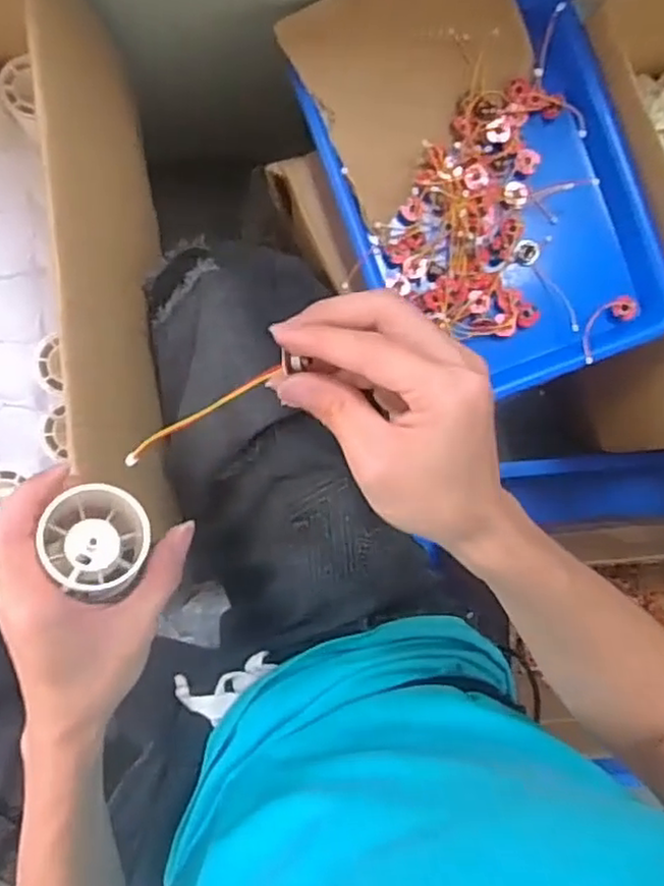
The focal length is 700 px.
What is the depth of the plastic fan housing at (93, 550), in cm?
36.3
